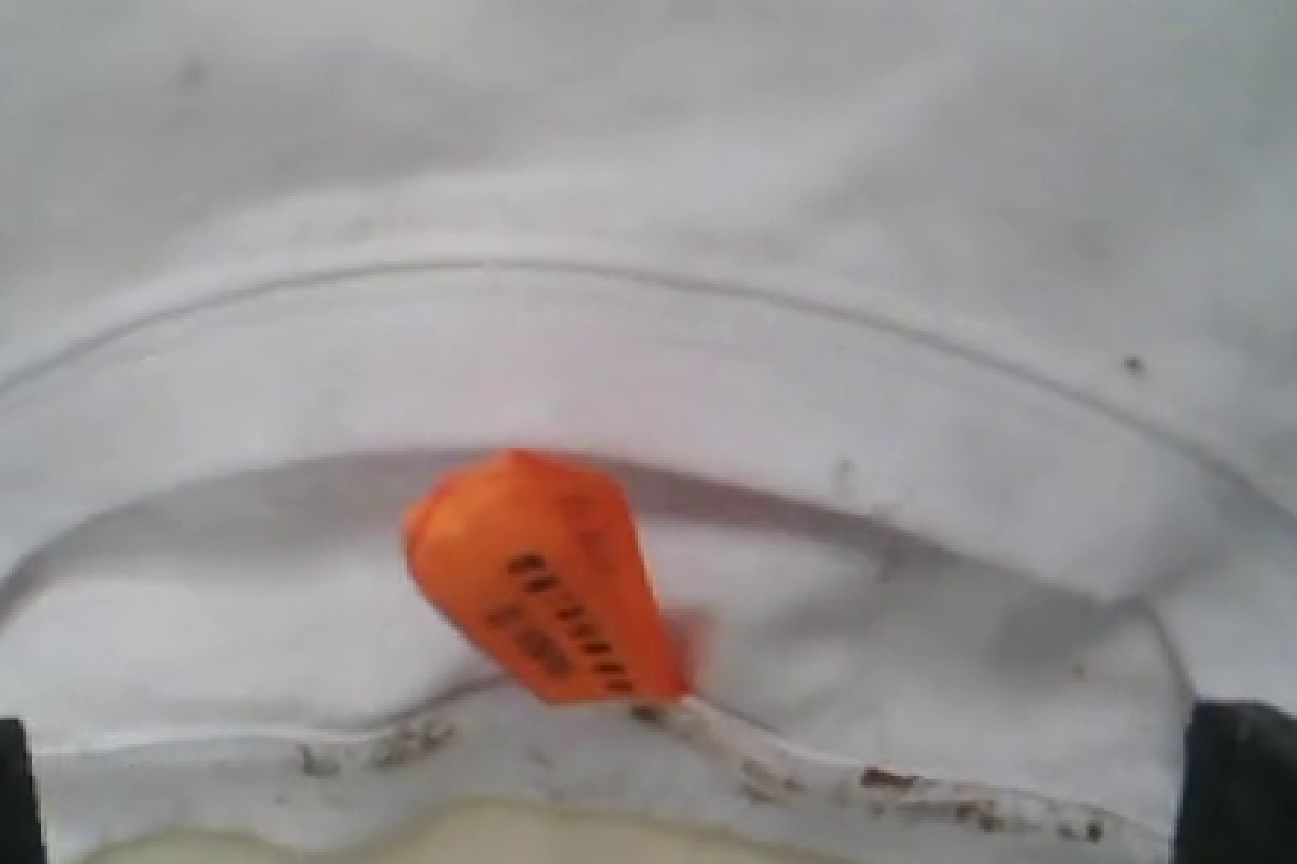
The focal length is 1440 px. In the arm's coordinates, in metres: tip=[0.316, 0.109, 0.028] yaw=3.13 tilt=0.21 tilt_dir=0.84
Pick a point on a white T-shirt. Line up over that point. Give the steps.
White T-shirt: pixel (598, 83)
Going straight down, the gripper lands at: (649, 602)
Error right in the image ~ -0.009 m
Error up in the image ~ 0.046 m
Image right, in the arm's axes = (cos(yaw), sin(yaw)) = (cos(3.13), sin(3.13)) = (-1.000, 0.012)
Image up, in the arm's axes = (-sin(yaw), cos(yaw)) = (-0.012, -1.000)
Move = error right * image right + error up * image up = -0.009 * (-1.000, 0.012) + 0.046 * (-0.012, -1.000) = (0.008, -0.046) m
Goal = tip + move = (0.316, 0.109) + (0.008, -0.046) = (0.324, 0.063) m
Distance to move = sqrt(0.008**2 + (-0.046)**2) = 0.047 m
Lined up already (within 0.02 m)? 0.047 >= 0.02, so no
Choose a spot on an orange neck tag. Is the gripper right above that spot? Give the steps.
Orange neck tag: pixel (543, 578)
Going straight down, the gripper lands at: (649, 602)
Error right in the image ~ -0.009 m
Error up in the image ~ 0.010 m
Image right, in the arm's axes = (cos(yaw), sin(yaw)) = (cos(3.13), sin(3.13)) = (-1.000, 0.012)
Image up, in the arm's axes = (-sin(yaw), cos(yaw)) = (-0.012, -1.000)
Move = error right * image right + error up * image up = -0.009 * (-1.000, 0.012) + 0.010 * (-0.012, -1.000) = (0.009, -0.010) m
Goal = tip + move = (0.316, 0.109) + (0.009, -0.010) = (0.325, 0.099) m
Distance to move = sqrt(0.009**2 + (-0.010)**2) = 0.013 m
Lined up (within 0.02 m)? 0.013 < 0.02, so yes
